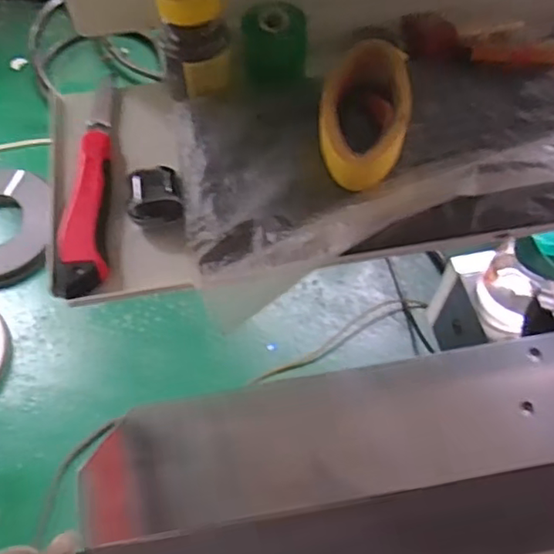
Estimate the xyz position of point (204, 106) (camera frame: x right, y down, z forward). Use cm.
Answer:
(-5.7, -13.3, 47.2)

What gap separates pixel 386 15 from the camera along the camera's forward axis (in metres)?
0.604

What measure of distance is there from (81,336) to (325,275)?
692 mm

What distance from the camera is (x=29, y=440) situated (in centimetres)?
140.1

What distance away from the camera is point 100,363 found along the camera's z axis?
1.576 m

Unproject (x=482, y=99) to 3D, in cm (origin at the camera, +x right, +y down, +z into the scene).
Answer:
(15.9, -13.8, 47.9)

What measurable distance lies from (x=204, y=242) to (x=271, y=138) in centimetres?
10.9

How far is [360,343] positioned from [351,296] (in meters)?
0.130

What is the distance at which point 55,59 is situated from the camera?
2.034 metres

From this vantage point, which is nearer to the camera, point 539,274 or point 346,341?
point 539,274

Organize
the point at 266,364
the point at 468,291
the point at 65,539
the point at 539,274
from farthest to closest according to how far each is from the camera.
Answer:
the point at 266,364
the point at 468,291
the point at 539,274
the point at 65,539

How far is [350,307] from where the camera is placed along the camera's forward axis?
1.625 m

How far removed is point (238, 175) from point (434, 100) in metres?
0.158

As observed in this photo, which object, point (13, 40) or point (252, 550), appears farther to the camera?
point (13, 40)

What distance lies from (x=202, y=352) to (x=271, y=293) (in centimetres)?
123.9

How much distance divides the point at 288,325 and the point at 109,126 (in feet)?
3.745

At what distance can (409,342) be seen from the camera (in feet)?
5.297

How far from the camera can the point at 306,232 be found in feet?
1.285

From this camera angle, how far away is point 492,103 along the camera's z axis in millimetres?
476

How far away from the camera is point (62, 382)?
153.4 cm

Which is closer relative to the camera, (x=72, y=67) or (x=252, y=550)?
(x=252, y=550)

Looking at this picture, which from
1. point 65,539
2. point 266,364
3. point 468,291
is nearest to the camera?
point 65,539

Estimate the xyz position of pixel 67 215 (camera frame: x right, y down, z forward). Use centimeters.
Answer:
(-15.6, -4.5, 44.0)
